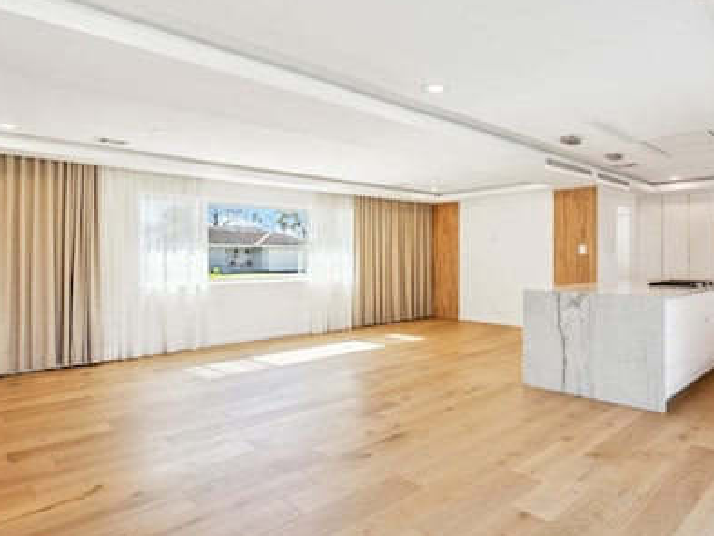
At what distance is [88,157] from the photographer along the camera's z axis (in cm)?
539

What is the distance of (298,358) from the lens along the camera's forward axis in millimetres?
5760

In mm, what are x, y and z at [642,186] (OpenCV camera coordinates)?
(4114, -1178, 6751)

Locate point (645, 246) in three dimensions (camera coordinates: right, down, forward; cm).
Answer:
(461, -35, 748)

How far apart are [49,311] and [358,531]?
4718 millimetres

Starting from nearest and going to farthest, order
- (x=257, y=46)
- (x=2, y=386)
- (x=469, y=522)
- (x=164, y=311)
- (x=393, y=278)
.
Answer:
(x=469, y=522) < (x=257, y=46) < (x=2, y=386) < (x=164, y=311) < (x=393, y=278)

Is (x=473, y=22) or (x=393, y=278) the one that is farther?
(x=393, y=278)

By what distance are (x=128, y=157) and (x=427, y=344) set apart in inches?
160

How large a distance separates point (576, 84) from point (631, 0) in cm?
108

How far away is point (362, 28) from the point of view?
2.45m

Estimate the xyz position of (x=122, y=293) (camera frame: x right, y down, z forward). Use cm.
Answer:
(-262, 28, 609)

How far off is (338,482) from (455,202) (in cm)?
705

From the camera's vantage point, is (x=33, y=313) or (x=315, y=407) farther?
(x=33, y=313)

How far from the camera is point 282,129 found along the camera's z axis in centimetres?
417

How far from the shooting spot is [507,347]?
6.09 metres

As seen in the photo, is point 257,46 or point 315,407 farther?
point 315,407

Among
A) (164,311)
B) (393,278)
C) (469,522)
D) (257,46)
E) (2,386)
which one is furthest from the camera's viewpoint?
(393,278)

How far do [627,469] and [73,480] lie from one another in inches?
114

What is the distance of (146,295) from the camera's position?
6.27 m

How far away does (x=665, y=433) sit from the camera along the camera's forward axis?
118 inches

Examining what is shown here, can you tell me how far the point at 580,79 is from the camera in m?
3.00

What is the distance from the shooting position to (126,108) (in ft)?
12.6

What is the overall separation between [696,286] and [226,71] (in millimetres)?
4280
